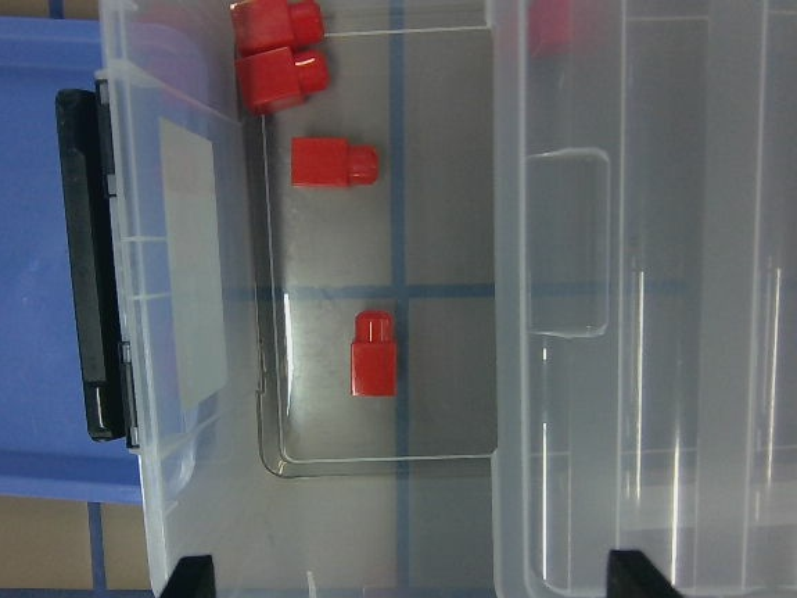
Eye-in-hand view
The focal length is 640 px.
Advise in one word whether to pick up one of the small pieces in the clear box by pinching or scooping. Pinching
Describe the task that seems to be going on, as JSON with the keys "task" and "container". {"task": "picking up or placing small red blocks", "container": "clear plastic box"}
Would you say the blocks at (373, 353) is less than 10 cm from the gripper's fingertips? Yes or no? No
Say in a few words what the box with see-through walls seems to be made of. Clear plastic
